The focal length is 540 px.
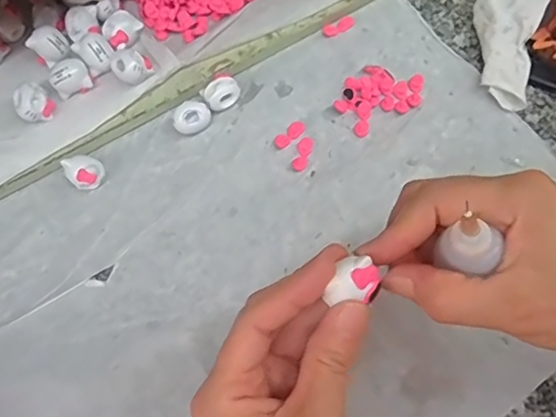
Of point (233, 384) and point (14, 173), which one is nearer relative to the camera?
point (233, 384)

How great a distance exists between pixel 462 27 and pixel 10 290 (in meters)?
0.366

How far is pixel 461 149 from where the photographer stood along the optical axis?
0.372 m

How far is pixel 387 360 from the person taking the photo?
1.074ft

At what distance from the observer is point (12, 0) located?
39.3 centimetres

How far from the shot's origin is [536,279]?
20.9 cm

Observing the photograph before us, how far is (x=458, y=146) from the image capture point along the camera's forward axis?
0.374 metres

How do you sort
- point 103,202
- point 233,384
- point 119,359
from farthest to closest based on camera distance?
point 103,202
point 119,359
point 233,384

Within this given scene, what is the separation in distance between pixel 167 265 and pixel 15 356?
0.104m

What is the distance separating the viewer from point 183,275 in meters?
0.348

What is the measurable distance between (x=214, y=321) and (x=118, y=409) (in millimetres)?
75

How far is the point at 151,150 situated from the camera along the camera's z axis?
0.378 m

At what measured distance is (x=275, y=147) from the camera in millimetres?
373

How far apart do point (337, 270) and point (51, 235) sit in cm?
21.8

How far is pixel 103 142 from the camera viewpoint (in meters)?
0.374

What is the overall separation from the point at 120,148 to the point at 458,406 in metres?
0.274

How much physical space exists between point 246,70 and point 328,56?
6.1 cm

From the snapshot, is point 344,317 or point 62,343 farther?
point 62,343

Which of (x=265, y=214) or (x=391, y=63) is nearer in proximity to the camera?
(x=265, y=214)

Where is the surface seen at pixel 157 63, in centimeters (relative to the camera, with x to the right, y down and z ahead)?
(-8.2, -9.9, 37.1)

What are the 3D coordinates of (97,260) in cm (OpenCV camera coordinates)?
(-11.7, 3.4, 35.2)

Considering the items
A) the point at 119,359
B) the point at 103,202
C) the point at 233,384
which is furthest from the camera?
the point at 103,202

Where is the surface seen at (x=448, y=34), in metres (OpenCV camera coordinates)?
(0.127, -0.130, 0.403)
